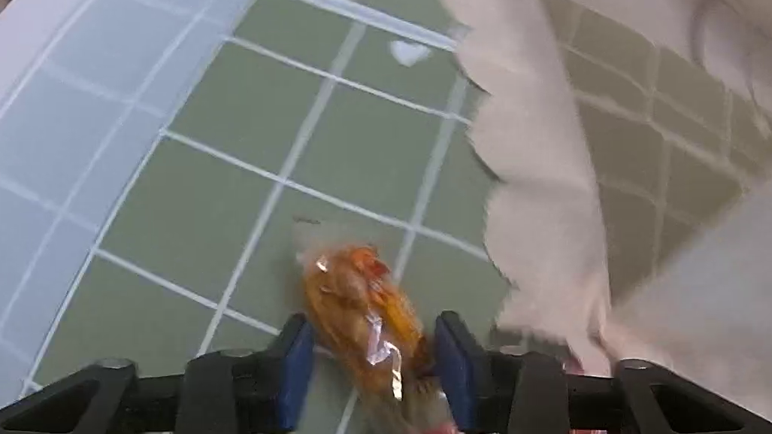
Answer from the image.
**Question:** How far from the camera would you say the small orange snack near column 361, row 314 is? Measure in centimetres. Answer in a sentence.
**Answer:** Measured from the camera, the small orange snack near column 361, row 314 is 15.4 centimetres away.

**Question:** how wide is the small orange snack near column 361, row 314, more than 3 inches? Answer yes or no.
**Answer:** no

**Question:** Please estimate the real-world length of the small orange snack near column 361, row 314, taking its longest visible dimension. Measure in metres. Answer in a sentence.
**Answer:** Based on the photo, the length of the small orange snack near column 361, row 314 is estimated at 0.046 metres.

